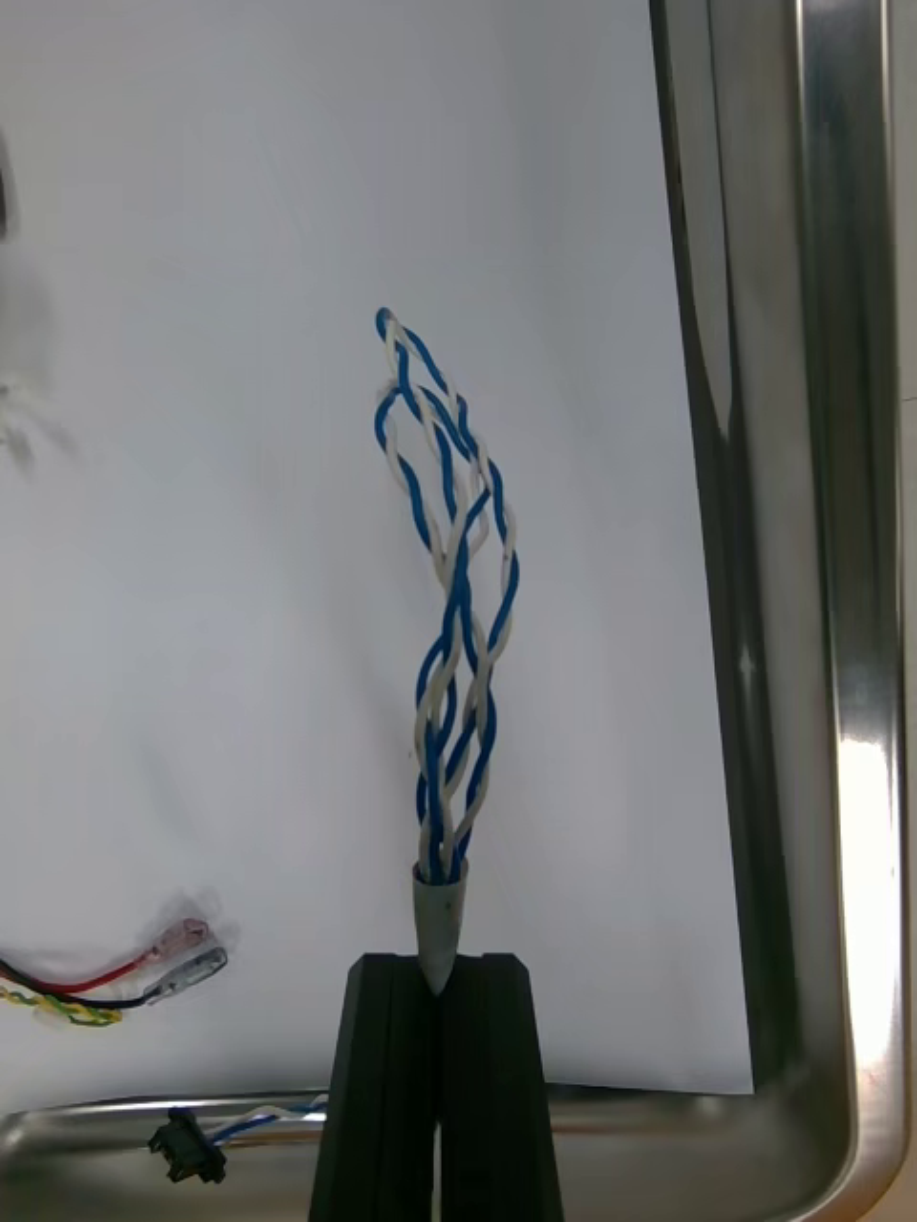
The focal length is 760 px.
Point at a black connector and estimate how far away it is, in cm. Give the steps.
Pixel: (182, 1131)
Endpoints: (169, 1164), (204, 1138)
Span in pixels = √((204 - 169)² + (1164 - 1138)²) = 44 px
Actual span ≈ 1.1 cm
Depth = focal length · actual span / span in pixels = 760 · 1.1 / 44 = 19.0 cm
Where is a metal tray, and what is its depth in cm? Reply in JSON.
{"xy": [778, 159], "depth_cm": 10.1}
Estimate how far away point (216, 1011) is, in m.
0.19
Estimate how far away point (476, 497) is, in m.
0.14
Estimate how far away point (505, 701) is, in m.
0.15
